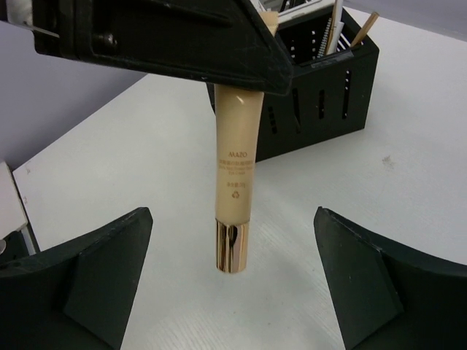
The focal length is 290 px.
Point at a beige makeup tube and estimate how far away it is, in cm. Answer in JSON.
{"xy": [238, 107], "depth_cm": 12.9}
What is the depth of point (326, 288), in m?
0.30
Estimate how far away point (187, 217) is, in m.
0.40
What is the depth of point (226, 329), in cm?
30.8
